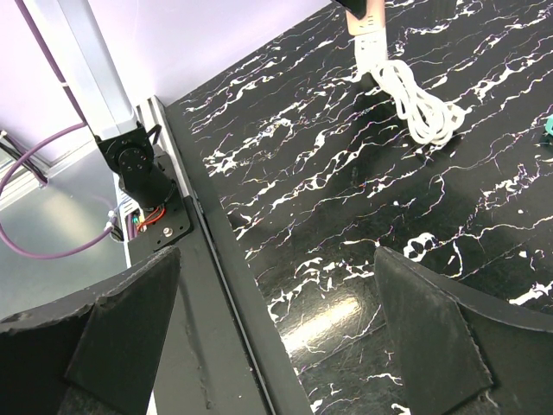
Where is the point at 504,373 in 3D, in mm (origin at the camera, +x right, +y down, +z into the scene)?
(42, 31, 63)

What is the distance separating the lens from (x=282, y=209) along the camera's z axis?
1.521 ft

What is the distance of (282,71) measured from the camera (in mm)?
628

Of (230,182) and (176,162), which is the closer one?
(230,182)

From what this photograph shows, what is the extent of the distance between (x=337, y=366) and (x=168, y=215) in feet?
1.085

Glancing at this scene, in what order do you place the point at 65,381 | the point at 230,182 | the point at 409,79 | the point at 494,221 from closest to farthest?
the point at 65,381
the point at 494,221
the point at 409,79
the point at 230,182

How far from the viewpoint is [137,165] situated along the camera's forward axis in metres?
0.462

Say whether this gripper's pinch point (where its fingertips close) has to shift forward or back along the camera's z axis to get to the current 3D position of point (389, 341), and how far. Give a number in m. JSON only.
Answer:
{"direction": "forward", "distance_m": 0.184}

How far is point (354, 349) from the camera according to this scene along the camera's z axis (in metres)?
0.341

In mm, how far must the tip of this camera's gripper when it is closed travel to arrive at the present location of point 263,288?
274

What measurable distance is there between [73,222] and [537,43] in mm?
784

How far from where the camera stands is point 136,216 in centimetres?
56.3

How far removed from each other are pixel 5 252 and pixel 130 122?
43.9 cm

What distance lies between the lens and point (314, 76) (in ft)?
1.925

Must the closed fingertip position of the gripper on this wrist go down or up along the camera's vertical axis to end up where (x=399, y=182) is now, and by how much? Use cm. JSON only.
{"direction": "up", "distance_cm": 5.5}

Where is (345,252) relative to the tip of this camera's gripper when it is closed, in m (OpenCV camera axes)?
(0.078, 0.030, 0.249)

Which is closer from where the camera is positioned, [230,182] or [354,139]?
[354,139]

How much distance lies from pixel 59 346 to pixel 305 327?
326 millimetres

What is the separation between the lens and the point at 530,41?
462 millimetres

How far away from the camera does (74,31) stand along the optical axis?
0.353 metres

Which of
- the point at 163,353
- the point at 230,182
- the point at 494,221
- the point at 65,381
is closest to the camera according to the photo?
the point at 65,381

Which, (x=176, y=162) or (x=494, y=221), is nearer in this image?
(x=494, y=221)

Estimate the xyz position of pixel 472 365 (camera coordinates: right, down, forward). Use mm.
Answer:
(42, 34, 73)

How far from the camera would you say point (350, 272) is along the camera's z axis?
1.260ft

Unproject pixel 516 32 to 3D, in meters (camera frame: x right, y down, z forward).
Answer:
(0.338, -0.256, 0.479)

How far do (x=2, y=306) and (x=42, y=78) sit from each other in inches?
16.72

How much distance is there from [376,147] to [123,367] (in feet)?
1.400
